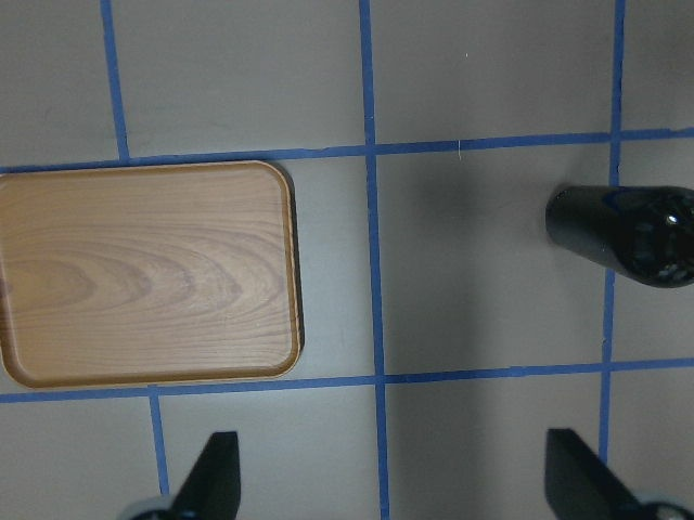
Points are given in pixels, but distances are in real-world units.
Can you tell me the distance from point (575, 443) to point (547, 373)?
434 millimetres

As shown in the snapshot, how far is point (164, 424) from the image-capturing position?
0.543 m

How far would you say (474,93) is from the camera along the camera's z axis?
1.597ft

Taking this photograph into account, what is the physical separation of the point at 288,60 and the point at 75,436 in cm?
45.8

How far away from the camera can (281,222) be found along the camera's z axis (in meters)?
0.506

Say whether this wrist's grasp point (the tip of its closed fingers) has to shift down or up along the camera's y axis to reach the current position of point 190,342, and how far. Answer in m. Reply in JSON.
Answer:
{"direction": "down", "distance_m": 0.030}

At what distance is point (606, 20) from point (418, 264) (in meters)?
0.295

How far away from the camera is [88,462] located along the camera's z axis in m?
0.550

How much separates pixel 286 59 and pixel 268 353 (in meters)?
0.297

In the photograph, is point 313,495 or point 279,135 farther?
point 313,495

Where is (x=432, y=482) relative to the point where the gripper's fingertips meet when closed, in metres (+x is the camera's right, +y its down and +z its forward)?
(0.077, 0.190, 0.397)

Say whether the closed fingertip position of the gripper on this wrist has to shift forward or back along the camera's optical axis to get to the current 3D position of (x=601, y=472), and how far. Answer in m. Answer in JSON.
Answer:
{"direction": "back", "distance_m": 0.040}

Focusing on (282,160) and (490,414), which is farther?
(490,414)

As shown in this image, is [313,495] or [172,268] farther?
[313,495]

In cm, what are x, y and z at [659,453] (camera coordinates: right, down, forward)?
(34.1, 21.6, 55.3)

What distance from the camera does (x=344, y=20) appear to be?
1.557 ft

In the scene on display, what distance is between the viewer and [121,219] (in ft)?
1.655

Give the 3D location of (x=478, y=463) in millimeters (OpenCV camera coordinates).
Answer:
(140, 226, 553)

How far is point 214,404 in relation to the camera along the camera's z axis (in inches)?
21.23

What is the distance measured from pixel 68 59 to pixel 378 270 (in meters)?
0.364

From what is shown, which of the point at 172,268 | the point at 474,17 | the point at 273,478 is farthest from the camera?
the point at 273,478

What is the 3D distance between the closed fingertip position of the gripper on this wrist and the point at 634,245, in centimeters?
27.7

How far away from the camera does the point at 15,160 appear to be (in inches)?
19.47

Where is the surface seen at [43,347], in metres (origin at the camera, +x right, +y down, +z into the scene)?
(-0.324, 0.093, 0.526)

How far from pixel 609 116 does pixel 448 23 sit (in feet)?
0.600

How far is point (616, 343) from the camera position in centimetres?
53.1

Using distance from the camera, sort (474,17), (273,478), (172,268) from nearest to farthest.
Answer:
1. (474,17)
2. (172,268)
3. (273,478)
